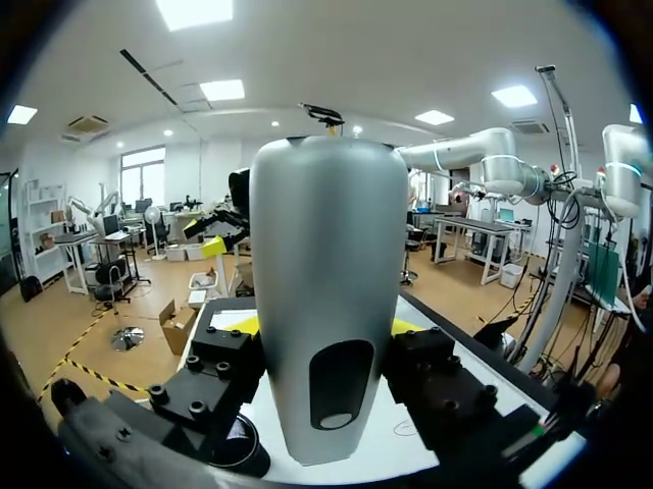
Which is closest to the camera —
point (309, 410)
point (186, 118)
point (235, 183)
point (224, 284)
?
point (309, 410)

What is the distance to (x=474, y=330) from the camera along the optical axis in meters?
1.44

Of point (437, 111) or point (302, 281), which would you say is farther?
point (437, 111)

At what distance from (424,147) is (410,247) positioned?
2.20 m

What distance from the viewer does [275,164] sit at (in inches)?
2.41

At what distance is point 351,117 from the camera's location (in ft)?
12.44

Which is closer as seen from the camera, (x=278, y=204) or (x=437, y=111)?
(x=278, y=204)

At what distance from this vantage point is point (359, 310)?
6.8 cm

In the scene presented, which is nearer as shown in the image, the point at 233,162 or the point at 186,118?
the point at 186,118

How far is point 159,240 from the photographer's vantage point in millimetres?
3375

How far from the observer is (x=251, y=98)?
2748mm

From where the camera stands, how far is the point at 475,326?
1.49 metres

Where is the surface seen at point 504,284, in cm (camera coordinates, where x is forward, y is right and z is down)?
(215.2, 243.9, 64.1)

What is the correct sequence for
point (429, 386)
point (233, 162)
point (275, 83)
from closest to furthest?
point (429, 386)
point (275, 83)
point (233, 162)

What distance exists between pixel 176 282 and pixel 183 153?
11.818 feet

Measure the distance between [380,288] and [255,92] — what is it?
348.0cm

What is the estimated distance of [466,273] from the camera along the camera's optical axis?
2.72 metres

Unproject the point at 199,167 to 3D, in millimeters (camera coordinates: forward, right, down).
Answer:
(4368, -3059, -1704)

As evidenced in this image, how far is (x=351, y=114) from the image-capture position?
12.059 feet

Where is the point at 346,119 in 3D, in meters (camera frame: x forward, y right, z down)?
(3.913, 0.409, -2.413)

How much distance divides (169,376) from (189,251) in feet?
8.78

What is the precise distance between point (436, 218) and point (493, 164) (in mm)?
3230

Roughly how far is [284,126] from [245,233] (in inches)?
180.71
